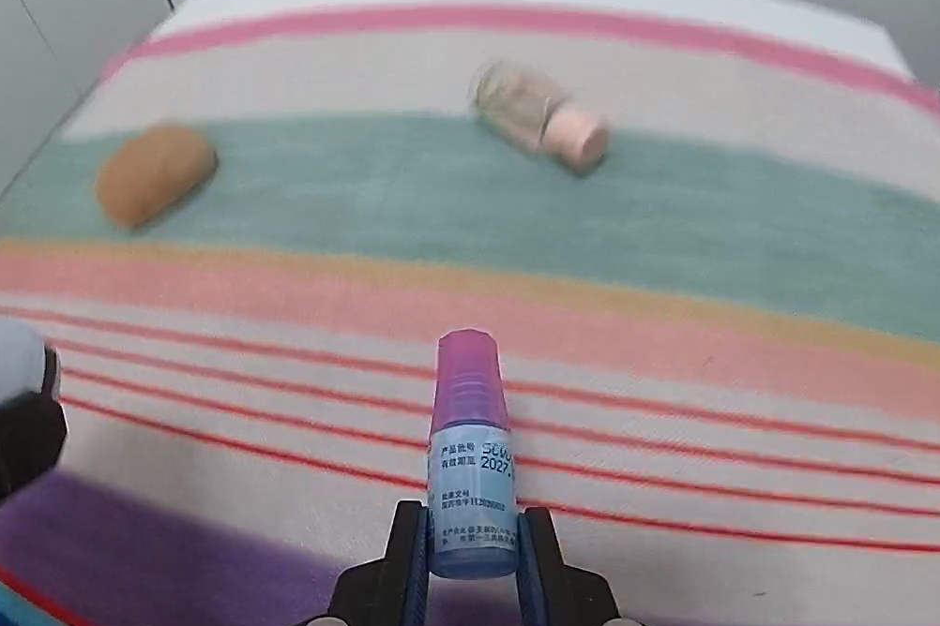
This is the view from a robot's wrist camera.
Is the left half of the image free of the part of the striped cloth at (772, 381)?
=> yes
Considering only the purple cap at (470, 390) and the sponge at (158, 166), is the sponge at (158, 166) in the foreground or the background?
=> the background
To back away from the striped cloth at (772, 381), should the gripper move toward the left or right side of the image?
=> left
If the sponge at (158, 166) and the small bottle at (470, 466) swapped places, which one would move leftward in the picture, the sponge at (158, 166) or the small bottle at (470, 466)?
=> the small bottle
